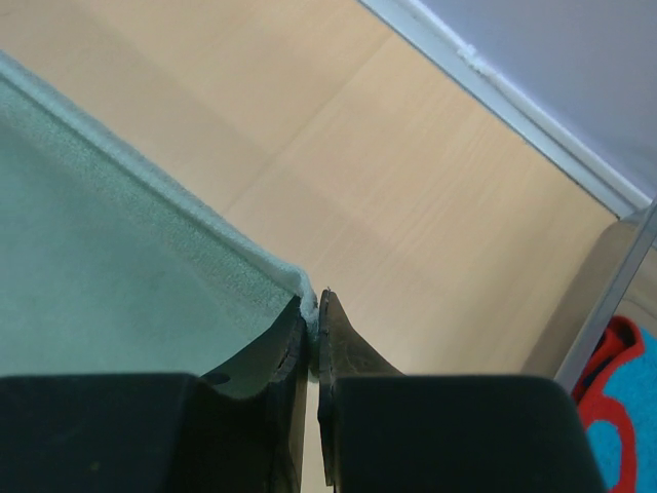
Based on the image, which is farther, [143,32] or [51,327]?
[143,32]

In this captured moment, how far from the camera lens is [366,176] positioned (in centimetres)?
31.8

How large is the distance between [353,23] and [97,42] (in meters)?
0.203

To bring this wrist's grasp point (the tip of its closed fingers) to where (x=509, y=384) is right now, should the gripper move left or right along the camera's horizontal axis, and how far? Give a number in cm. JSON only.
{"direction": "right", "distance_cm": 2.0}

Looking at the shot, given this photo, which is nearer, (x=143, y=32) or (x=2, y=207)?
(x=2, y=207)

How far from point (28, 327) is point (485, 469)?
30.6cm

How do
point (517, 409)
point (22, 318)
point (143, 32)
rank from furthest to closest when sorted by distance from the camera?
point (143, 32), point (22, 318), point (517, 409)

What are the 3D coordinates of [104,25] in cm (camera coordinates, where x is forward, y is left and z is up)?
(30.3, 17.1, 16.9)

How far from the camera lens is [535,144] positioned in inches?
13.96

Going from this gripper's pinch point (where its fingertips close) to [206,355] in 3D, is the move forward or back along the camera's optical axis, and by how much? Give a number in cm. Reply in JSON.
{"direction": "forward", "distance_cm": 10.8}

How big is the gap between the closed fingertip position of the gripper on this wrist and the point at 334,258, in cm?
15.2

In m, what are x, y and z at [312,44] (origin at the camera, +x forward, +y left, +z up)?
(0.332, 0.015, 0.169)

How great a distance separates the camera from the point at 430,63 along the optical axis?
0.350 m

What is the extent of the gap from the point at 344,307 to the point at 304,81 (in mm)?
182

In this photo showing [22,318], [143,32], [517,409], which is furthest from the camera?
[143,32]

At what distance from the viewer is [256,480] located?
0.188ft

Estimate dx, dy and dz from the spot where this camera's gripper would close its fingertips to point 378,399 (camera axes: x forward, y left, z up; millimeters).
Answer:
(-117, -9, 7)

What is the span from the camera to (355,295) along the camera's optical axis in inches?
11.72

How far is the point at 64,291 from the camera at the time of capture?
0.260 meters

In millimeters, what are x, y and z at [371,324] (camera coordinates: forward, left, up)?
(296, -29, -54)

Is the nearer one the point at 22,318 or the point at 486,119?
the point at 22,318

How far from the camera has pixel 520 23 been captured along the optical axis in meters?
0.319

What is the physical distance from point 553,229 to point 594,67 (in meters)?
0.128

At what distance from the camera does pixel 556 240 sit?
33.8cm

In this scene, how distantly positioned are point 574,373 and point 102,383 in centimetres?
25.0

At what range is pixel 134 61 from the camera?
0.301m

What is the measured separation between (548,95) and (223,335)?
33.5cm
